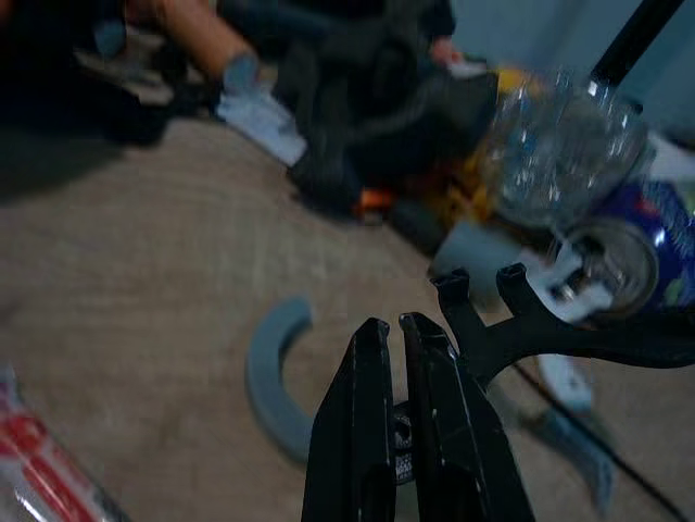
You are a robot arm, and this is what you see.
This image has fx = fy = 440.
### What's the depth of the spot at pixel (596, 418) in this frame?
19.4 centimetres

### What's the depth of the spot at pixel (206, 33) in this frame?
25.8 centimetres

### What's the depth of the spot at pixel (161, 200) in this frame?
19.4 centimetres

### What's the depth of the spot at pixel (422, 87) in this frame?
20.3 centimetres

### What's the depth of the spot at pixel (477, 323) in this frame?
13.2 centimetres

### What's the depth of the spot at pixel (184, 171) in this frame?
21.2 centimetres

